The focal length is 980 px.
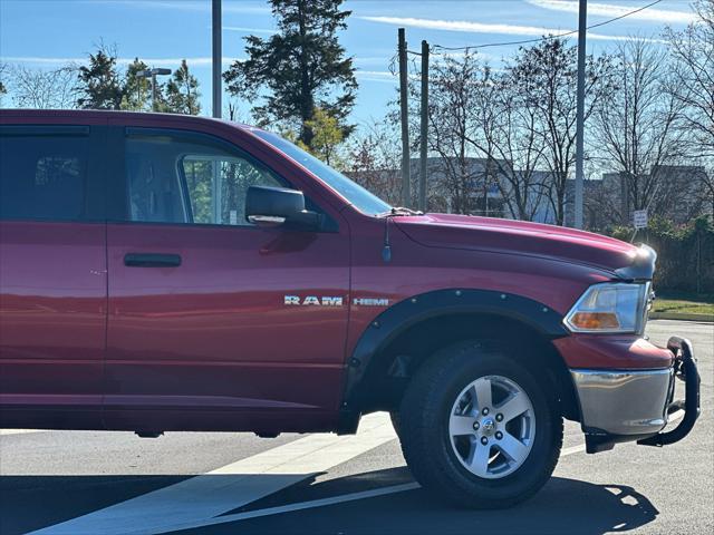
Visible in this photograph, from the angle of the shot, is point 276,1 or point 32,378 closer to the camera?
point 32,378

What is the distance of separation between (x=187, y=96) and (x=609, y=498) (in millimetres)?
34814

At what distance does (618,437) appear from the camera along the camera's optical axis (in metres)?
5.05

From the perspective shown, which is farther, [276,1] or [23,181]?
[276,1]

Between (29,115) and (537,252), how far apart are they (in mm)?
2832

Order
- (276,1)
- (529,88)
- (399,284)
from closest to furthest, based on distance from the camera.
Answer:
(399,284), (529,88), (276,1)

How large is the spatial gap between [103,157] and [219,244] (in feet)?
2.71

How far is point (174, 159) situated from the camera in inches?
209

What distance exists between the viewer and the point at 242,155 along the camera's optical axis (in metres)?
5.27

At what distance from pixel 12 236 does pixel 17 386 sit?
2.53 feet

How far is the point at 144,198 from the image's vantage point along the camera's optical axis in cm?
518

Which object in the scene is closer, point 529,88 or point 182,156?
point 182,156

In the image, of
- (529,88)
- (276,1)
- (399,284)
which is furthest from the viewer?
(276,1)

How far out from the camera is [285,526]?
4.89 metres

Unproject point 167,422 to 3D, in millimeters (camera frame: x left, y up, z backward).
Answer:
(980, -807, -5066)

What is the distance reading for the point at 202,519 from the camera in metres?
4.98

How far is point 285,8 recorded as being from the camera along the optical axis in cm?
4881

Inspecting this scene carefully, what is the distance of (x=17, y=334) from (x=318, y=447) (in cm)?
254

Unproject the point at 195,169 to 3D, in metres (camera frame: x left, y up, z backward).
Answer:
(0.88, 0.53, -5.30)

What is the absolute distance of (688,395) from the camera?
5.38 metres

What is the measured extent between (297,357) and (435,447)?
85cm

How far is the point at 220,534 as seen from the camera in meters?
4.74

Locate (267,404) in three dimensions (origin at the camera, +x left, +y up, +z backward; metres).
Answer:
(0.46, -0.70, -5.04)
